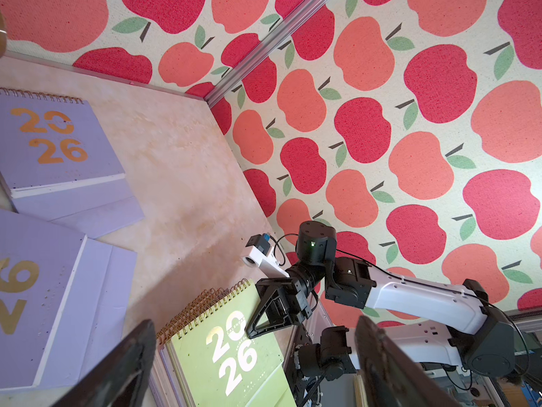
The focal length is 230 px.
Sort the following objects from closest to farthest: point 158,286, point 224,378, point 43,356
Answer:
point 43,356, point 224,378, point 158,286

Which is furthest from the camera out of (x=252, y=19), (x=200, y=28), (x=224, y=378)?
(x=252, y=19)

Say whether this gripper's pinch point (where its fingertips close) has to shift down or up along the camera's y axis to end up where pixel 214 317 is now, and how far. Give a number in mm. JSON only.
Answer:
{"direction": "down", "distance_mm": 100}

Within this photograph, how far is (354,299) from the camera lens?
0.408 meters

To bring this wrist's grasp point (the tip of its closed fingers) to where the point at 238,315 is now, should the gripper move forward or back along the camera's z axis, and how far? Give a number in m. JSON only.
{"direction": "forward", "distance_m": 0.245}

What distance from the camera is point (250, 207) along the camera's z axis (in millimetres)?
726

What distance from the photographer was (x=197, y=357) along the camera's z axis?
0.286 metres

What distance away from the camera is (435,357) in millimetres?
442

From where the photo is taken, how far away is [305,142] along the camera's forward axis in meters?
0.774

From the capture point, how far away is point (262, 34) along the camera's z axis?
0.691 metres

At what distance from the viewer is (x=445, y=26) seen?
605mm

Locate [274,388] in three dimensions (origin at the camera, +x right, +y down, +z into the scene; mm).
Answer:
(3, 272, 363)

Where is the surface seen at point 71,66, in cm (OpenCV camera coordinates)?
(-38.1, -24.4, 39.5)

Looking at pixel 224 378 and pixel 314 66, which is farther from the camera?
pixel 314 66

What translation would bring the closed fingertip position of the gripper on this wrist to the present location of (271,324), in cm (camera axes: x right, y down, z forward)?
(0.8, 12.7, 26.4)

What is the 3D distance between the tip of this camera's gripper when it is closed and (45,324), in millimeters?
271

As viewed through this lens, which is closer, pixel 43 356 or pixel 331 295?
pixel 43 356

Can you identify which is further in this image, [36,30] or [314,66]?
[314,66]

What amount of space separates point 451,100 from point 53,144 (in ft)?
2.843

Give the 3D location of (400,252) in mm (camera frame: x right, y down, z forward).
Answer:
(410, 147, 769)

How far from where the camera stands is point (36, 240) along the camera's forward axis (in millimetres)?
236

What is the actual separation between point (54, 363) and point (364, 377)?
1.019 ft

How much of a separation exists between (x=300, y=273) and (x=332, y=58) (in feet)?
2.017

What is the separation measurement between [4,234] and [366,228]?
2.685ft

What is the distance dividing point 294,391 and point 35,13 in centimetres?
80.7

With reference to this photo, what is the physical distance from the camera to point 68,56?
1.258 feet

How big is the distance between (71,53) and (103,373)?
54.4 cm
